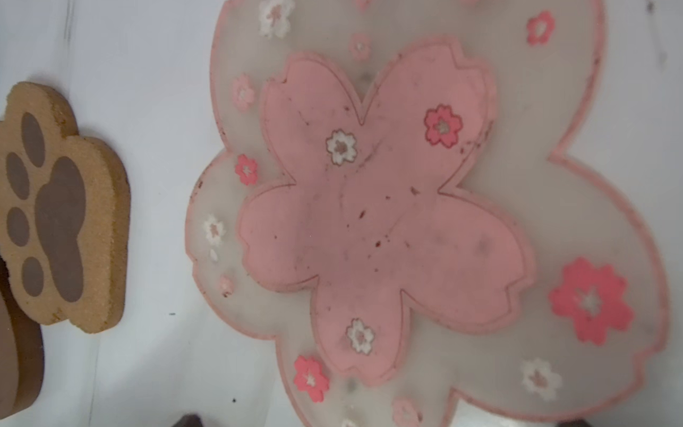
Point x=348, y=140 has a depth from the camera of 0.11 metres.
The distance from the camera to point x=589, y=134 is 0.08 metres.
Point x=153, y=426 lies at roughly 0.18 metres from the camera.
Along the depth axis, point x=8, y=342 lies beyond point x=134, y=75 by 0.07 metres.
